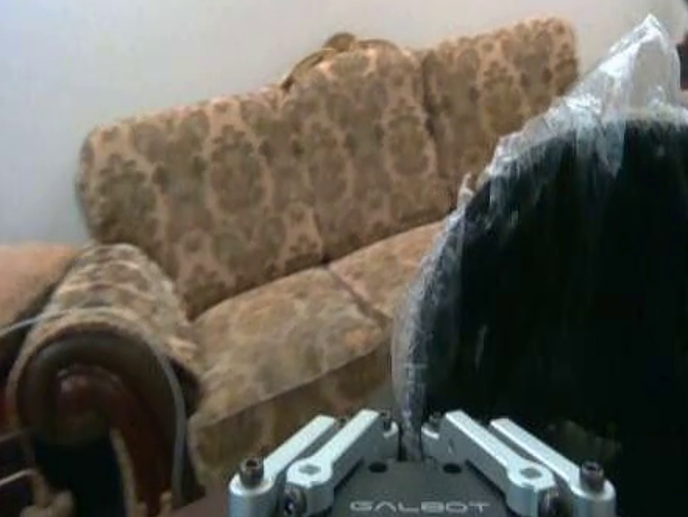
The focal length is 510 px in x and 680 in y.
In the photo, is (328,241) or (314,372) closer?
(314,372)

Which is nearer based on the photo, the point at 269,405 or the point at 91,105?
the point at 269,405

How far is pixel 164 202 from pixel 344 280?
0.627 m

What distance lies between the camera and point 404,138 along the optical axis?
196.6 cm

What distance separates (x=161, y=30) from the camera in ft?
6.363

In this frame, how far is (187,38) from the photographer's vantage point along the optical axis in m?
1.973

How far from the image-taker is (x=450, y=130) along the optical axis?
2.013m

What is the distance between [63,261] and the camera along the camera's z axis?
1.615 metres

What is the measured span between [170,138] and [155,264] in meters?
0.322

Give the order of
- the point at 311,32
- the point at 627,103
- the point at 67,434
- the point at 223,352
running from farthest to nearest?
1. the point at 311,32
2. the point at 223,352
3. the point at 67,434
4. the point at 627,103

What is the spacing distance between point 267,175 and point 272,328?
526 millimetres

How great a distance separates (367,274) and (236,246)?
469 millimetres

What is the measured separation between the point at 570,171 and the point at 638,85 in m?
0.046

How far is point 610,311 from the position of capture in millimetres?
262

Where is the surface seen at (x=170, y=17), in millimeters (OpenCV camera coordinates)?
(-655, -686, 1942)

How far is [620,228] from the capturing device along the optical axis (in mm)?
246

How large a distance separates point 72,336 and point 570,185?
1.169 metres

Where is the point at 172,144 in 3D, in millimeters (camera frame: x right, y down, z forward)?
(-574, -289, 1731)

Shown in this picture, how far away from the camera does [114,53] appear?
190.1 centimetres

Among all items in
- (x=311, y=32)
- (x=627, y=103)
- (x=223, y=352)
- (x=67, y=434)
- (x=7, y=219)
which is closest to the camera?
(x=627, y=103)

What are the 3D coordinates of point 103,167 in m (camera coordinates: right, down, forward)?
(-0.770, -0.220, 1.669)

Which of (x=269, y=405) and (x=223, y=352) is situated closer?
(x=269, y=405)

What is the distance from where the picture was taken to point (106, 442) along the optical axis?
1.236 metres
